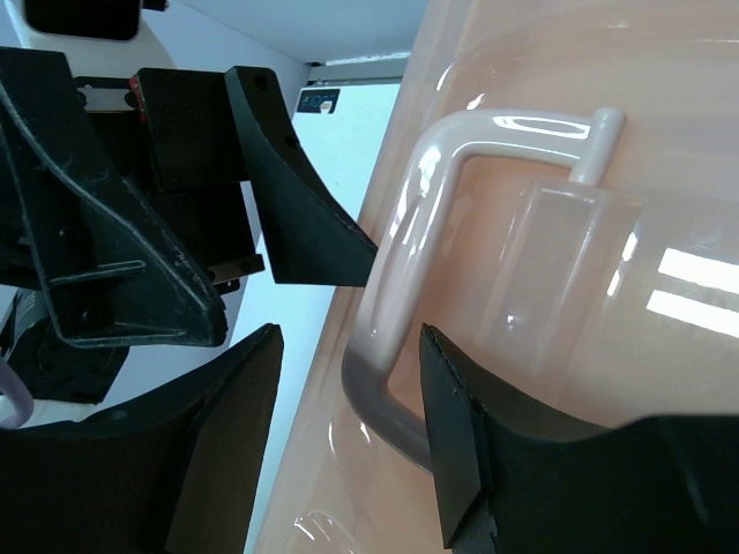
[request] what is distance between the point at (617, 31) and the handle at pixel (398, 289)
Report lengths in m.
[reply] about 0.098 m
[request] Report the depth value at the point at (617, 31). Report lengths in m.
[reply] about 0.128 m
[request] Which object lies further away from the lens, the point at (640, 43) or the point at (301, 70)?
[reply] the point at (301, 70)
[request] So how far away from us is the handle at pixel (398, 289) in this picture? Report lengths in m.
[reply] about 0.145 m
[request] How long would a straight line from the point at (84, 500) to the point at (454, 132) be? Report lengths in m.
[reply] about 0.127 m
